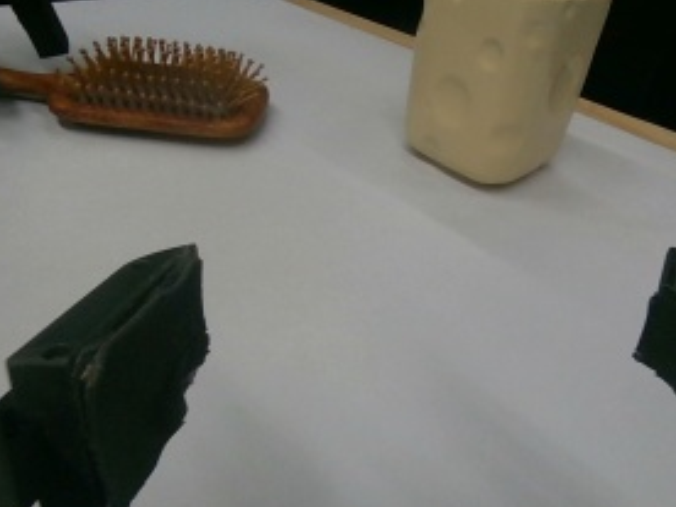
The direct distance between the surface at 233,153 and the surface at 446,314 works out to 6.7 in.
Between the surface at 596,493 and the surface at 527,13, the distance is 8.2 in.
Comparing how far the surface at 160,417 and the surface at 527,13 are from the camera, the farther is the surface at 527,13.
